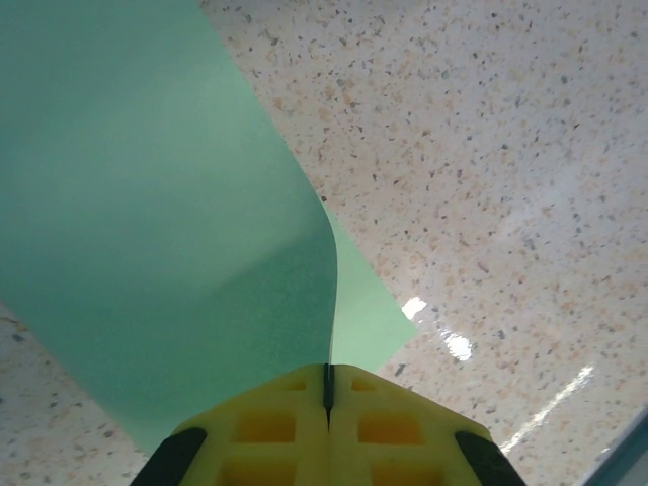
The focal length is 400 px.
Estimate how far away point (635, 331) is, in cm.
18.7
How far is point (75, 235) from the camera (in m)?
0.12
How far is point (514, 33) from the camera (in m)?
0.17
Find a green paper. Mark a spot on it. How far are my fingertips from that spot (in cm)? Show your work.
Where the fingertips would meet: pixel (329, 387), depth ≈ 9.3 cm
Green paper: pixel (167, 243), depth ≈ 13.1 cm
Forward = object depth − fingertip depth = 13.1 − 9.3 = 3.8 cm
Right of the fingertips ≈ -5.3 cm
Down from the fingertips ≈ -3.4 cm
Distance = √(forward² + right² + down²) = √(3.8² + (-5.3)² + (-3.4)²) = 7.4 cm
